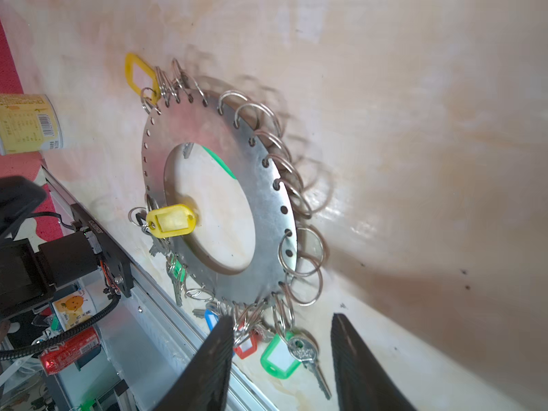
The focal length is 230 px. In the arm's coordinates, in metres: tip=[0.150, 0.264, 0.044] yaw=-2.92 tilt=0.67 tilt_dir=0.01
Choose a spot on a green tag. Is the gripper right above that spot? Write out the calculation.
Green tag: pixel (279, 363)
Going straight down, the gripper lands at: (317, 282)
Gap right in the picture ≈ -0.023 m
Gap up in the picture ≈ -0.070 m
Picture right, in the arm's axes = (cos(yaw), sin(yaw)) = (cos(-2.92), sin(-2.92)) = (-0.976, -0.220)
Picture up, in the arm's axes = (-sin(yaw), cos(yaw)) = (0.220, -0.976)
Move = gap right · picture right + gap up · picture up = -0.023 · (-0.976, -0.220) + (-0.070) · (0.220, -0.976) = (0.007, 0.073) m
Target = tip + move = (0.150, 0.264) + (0.007, 0.073) = (0.157, 0.337) m
Length of the move = √(0.007² + 0.073²) = 0.073 m
Lined up (within 0.02 m)? 0.073 ≥ 0.02, so no
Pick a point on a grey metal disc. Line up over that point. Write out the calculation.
Grey metal disc: pixel (187, 122)
Going straight down, the gripper lands at: (317, 282)
Gap right in the picture ≈ -0.086 m
Gap up in the picture ≈ 0.072 m
Picture right, in the arm's axes = (cos(yaw), sin(yaw)) = (cos(-2.92), sin(-2.92)) = (-0.976, -0.220)
Picture up, in the arm's axes = (-sin(yaw), cos(yaw)) = (0.220, -0.976)
Move = gap right · picture right + gap up · picture up = -0.086 · (-0.976, -0.220) + 0.072 · (0.220, -0.976) = (0.100, -0.051) m
Target = tip + move = (0.150, 0.264) + (0.100, -0.051) = (0.250, 0.213) m
Length of the move = √(0.100² + (-0.051)²) = 0.112 m
Already lined up (within 0.02 m)? 0.112 ≥ 0.02, so no
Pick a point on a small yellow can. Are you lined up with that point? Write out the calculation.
Small yellow can: pixel (21, 120)
Going straight down, the gripper lands at: (317, 282)
Gap right in the picture ≈ -0.423 m
Gap up in the picture ≈ 0.066 m
Picture right, in the arm's axes = (cos(yaw), sin(yaw)) = (cos(-2.92), sin(-2.92)) = (-0.976, -0.220)
Picture up, in the arm's axes = (-sin(yaw), cos(yaw)) = (0.220, -0.976)
Move = gap right · picture right + gap up · picture up = -0.423 · (-0.976, -0.220) + 0.066 · (0.220, -0.976) = (0.427, 0.029) m
Target = tip + move = (0.150, 0.264) + (0.427, 0.029) = (0.577, 0.293) m
Length of the move = √(0.427² + 0.029²) = 0.428 m
Lined up (within 0.02 m)? 0.428 ≥ 0.02, so no
